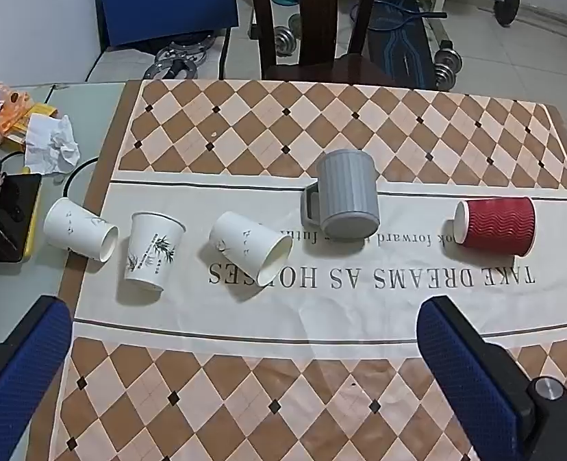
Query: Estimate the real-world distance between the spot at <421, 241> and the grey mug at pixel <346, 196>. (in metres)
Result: About 0.147 m
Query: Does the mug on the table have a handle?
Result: Yes, the mug has a handle on its side.
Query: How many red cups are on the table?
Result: There is one red cup.
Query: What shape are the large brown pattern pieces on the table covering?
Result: Diamonds
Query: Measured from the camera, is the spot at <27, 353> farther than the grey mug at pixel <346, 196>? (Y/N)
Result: N
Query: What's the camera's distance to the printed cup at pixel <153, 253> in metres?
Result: About 0.499 m
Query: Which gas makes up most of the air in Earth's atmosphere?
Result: Nitrogen
